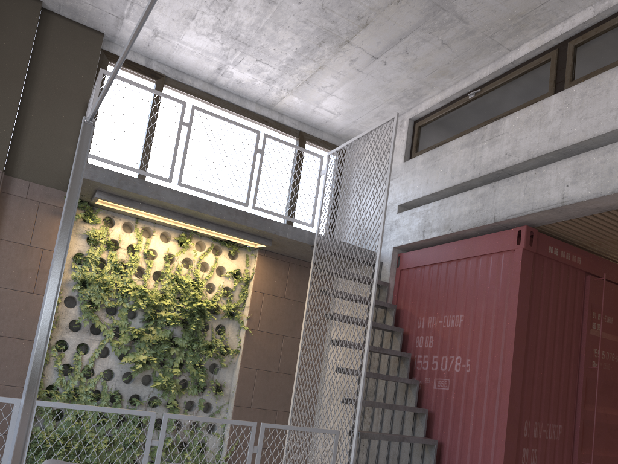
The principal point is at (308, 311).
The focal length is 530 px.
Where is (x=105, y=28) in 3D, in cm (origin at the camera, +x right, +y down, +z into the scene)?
(-237, -329, 616)

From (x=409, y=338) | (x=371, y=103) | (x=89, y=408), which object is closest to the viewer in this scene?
(x=89, y=408)

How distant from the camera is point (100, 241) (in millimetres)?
6142

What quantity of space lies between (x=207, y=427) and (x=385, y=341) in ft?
8.56

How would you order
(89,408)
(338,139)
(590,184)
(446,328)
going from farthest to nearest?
(338,139) > (446,328) > (590,184) > (89,408)

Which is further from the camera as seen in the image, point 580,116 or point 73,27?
point 73,27

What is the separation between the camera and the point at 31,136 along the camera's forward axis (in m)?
5.81

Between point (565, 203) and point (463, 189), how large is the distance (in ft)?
4.94

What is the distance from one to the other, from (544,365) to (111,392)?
4.75 meters

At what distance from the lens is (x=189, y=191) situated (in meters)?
6.83

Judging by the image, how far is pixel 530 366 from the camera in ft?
16.6

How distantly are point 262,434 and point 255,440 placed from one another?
2.26 meters

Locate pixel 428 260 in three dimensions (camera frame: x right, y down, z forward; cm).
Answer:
(140, -61, 620)

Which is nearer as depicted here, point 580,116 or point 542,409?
point 580,116

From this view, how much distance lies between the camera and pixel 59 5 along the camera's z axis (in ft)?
19.2

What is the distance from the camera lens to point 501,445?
4835 mm

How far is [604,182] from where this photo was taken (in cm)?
435

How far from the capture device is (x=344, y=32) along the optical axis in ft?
18.5

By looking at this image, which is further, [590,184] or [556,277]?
[556,277]

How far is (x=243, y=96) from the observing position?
7208mm

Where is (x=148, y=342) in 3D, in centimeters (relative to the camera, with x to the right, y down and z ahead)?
(-194, 37, 640)

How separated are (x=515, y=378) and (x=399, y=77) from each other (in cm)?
375

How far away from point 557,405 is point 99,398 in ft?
16.4
